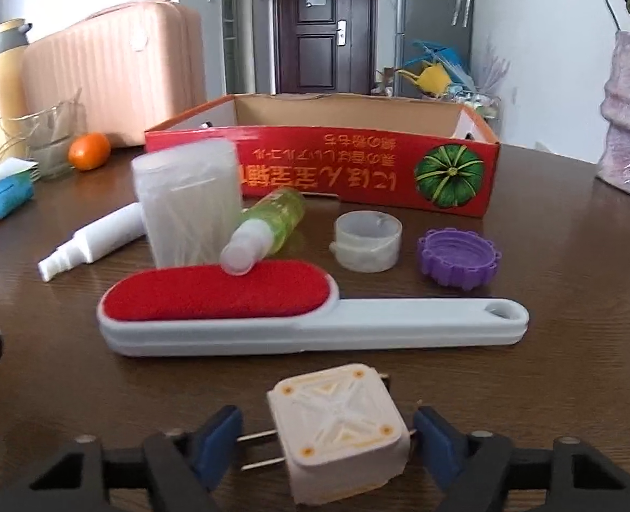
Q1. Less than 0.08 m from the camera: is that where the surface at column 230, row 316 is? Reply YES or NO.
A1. NO

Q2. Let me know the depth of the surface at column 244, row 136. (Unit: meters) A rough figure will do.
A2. 0.34 m

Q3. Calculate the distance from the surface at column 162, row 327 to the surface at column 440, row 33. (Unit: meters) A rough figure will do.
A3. 3.03 m

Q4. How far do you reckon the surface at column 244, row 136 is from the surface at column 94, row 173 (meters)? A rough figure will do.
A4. 0.29 m

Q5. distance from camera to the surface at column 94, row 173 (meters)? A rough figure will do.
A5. 0.50 m

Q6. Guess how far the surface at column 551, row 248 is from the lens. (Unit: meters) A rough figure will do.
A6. 0.29 m

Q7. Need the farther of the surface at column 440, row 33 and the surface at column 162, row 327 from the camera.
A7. the surface at column 440, row 33

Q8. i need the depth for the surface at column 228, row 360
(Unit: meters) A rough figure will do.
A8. 0.19 m

